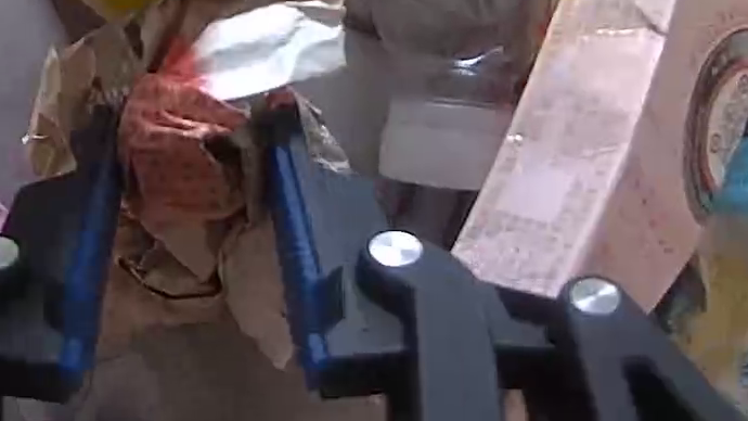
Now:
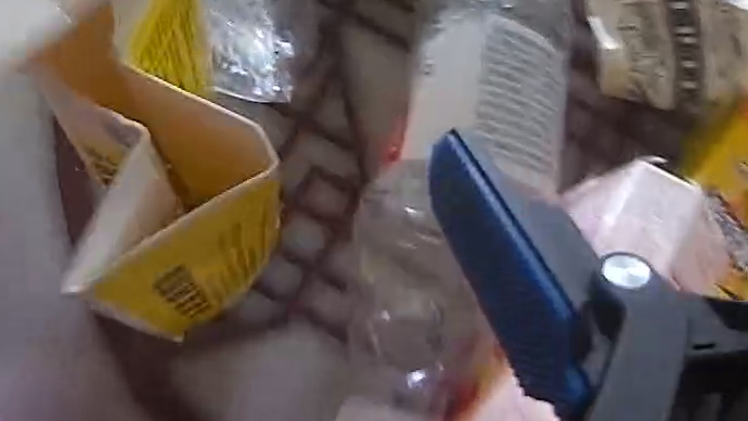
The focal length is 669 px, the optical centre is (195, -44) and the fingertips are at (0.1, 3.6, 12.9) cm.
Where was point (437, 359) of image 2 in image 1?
[485, 25]
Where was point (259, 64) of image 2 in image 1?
out of view
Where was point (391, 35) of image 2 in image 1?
out of view
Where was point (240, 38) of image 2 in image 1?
out of view
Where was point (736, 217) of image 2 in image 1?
out of view
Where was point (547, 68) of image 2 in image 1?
out of view
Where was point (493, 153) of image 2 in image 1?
out of view
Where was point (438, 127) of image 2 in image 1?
out of view
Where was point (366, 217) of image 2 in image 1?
out of view
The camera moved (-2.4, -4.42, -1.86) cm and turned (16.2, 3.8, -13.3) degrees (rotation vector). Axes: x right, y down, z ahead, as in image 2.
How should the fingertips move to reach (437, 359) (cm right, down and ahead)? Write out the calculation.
In image 1: (485, 25)
Lens distortion: too large to triangulate
Depth ≈ 16.8 cm
Right of the camera ≈ 7.4 cm
Down from the camera ≈ 12.3 cm
Offset = (right, down, depth) - fingertips = (7.4, 12.3, 16.8) - (0.1, 3.6, 12.9) = (7.3, 8.7, 3.9) cm
Between the fingers? no
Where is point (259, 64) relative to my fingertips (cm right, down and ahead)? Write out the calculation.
In image 1: out of view, so can't triangulate
Depth ≈ 20.8 cm
Right of the camera = (x - centre x) * depth / focal length = (259 - 195) * 20.8 / 669 = 2.0 cm
Down from the camera = (y - centre y) * depth / focal length = (64 - (-44)) * 20.8 / 669 = 3.4 cm
Offset = (right, down, depth) - fingertips = (2.0, 3.4, 20.8) - (0.1, 3.6, 12.9) = (1.9, -0.2, 7.9) cm
Between the fingers? no
